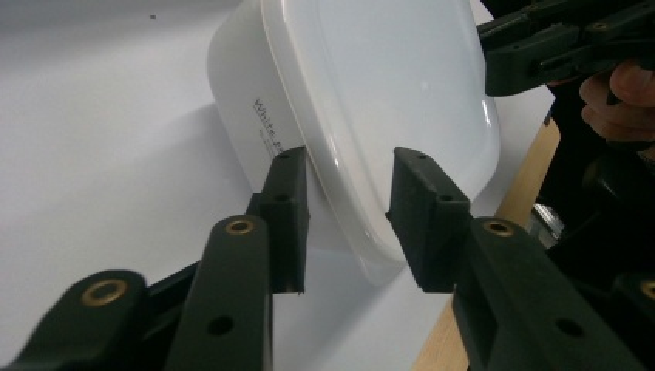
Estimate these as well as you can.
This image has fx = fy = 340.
[request] Depth estimate for the surface at (637,17), please.
[reply] Depth: 14.7 cm.
[request] Estimate depth: the surface at (133,56).
[reply] Depth: 15.5 cm.
[request] How far from the camera would you say the surface at (386,317) is?
[reply] Around 17.1 cm.
[request] In terms of depth, which comes first from the camera: the surface at (227,243) or the surface at (298,84)?
[reply] Should be the surface at (227,243).
[request] When you look at this picture and think about how far things are from the camera, which would you say is nearer, the surface at (328,65) or the surface at (515,340)?
[reply] It's the surface at (515,340).
